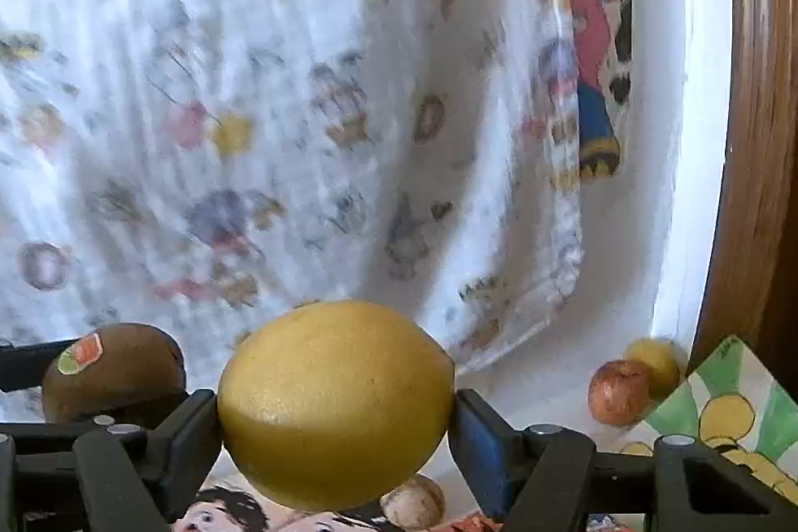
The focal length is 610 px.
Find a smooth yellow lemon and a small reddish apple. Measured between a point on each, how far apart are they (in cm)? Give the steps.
Smooth yellow lemon: pixel (334, 403), depth ≈ 12.0 cm
Small reddish apple: pixel (618, 391), depth ≈ 54.1 cm
Difference across the image ≈ 29.6 cm
Depth difference = 54.1 - 12.0 = 42.1 cm
Distance = √(difference across the image² + depth difference²) = √(29.6² + 42.1²) = 51.5 cm
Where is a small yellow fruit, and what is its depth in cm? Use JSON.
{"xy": [654, 358], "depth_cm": 57.3}
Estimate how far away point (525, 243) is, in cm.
49.7
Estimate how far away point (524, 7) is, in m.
0.432
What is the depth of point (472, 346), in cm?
51.5
